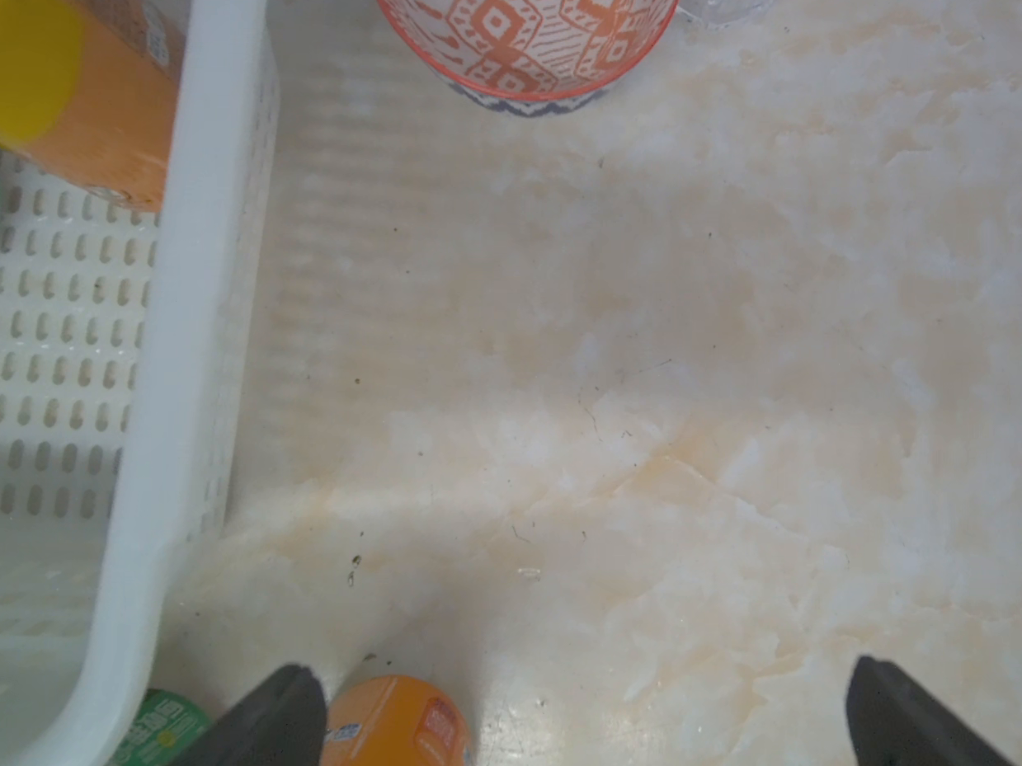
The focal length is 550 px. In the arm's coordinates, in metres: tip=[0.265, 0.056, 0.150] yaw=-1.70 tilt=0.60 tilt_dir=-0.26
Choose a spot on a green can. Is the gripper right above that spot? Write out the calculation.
Green can: at (167, 722)
Where the gripper would land: (563, 524)
Gap right in the image ≈ -0.139 m
Gap up in the image ≈ -0.059 m
Image right, in the arm's axes = (cos(yaw), sin(yaw)) = (cos(-1.70), sin(-1.70)) = (-0.129, -0.992)
Image up, in the arm's axes = (-sin(yaw), cos(yaw)) = (0.992, -0.129)
Move = gap right × image right + gap up × image up = -0.139 × (-0.129, -0.992) + (-0.059) × (0.992, -0.129) = (-0.041, 0.145) m
Goal = tip + move = (0.265, 0.056) + (-0.041, 0.145) = (0.224, 0.201) m
Length of the move = √((-0.041)² + 0.145²) = 0.151 m
Lined up (within 0.02 m)? 0.151 ≥ 0.02, so no
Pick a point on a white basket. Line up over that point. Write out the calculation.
White basket: at (25, 396)
Where the gripper would land: (563, 524)
Gap right in the image ≈ -0.210 m
Gap up in the image ≈ 0.047 m
Image right, in the arm's axes = (cos(yaw), sin(yaw)) = (cos(-1.70), sin(-1.70)) = (-0.129, -0.992)
Image up, in the arm's axes = (-sin(yaw), cos(yaw)) = (0.992, -0.129)
Move = gap right × image right + gap up × image up = -0.210 × (-0.129, -0.992) + 0.047 × (0.992, -0.129) = (0.074, 0.202) m
Goal = tip + move = (0.265, 0.056) + (0.074, 0.202) = (0.339, 0.258) m
Length of the move = √(0.074² + 0.202²) = 0.215 m
Already lined up (within 0.02 m)? 0.215 ≥ 0.02, so no
